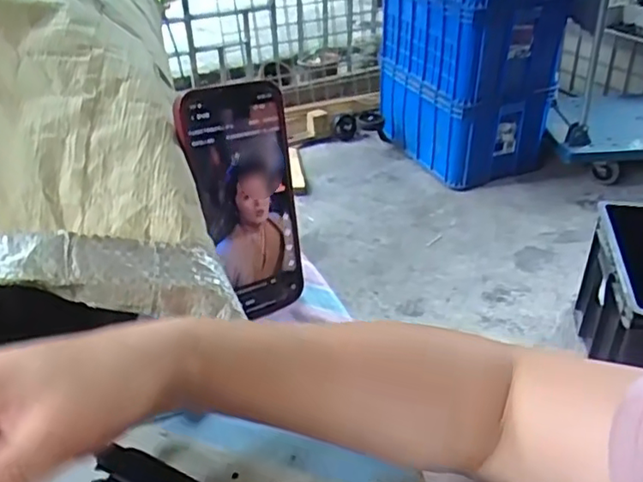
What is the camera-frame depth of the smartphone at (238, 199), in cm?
42.0
